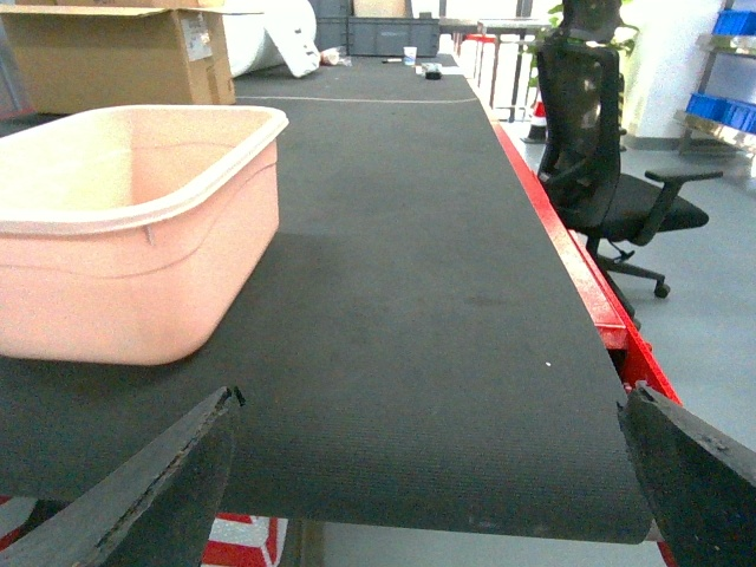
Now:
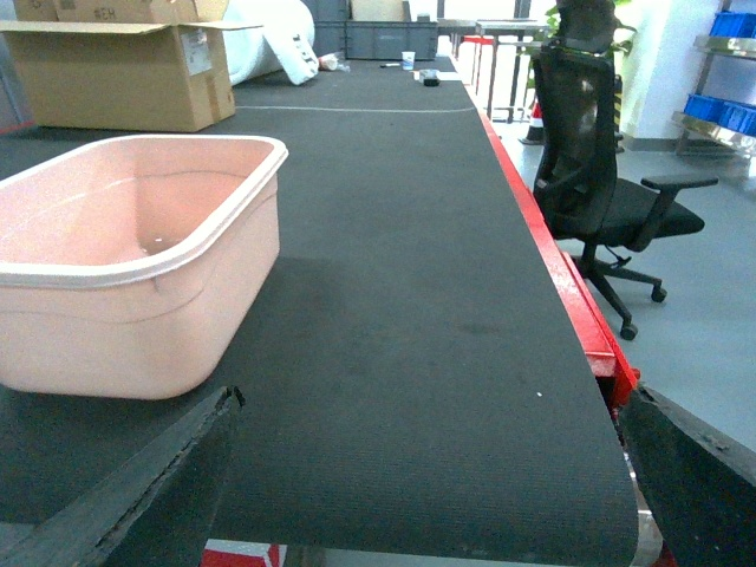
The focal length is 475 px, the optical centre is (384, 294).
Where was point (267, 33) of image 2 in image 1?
[269, 26]
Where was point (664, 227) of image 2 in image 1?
[668, 221]
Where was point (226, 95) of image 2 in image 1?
[226, 83]
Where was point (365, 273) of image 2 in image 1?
[367, 249]
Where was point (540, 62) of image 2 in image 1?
[543, 54]
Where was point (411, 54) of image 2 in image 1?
[413, 50]
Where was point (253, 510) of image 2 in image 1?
[249, 478]
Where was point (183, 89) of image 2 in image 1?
[183, 75]
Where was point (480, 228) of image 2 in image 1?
[484, 208]
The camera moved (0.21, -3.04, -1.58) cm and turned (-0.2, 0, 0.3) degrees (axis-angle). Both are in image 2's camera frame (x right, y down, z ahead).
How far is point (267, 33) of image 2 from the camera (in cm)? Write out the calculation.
Match in image 1: (269, 26)
Lens distortion: small
Corrected for the turn = (269, 26) rotated by (0.2, 0, -0.3) degrees = (267, 24)
Disparity in y = 24 - 33 = -9 px, too small to triangulate
Depth: about 178.6 cm
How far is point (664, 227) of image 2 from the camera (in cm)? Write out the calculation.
Match in image 1: (668, 221)
Lens distortion: small
Corrected for the turn = (668, 221) rotated by (0.2, 0, -0.3) degrees = (668, 218)
Disparity in y = 218 - 227 = -9 px, too small to triangulate
Depth: about 168.4 cm
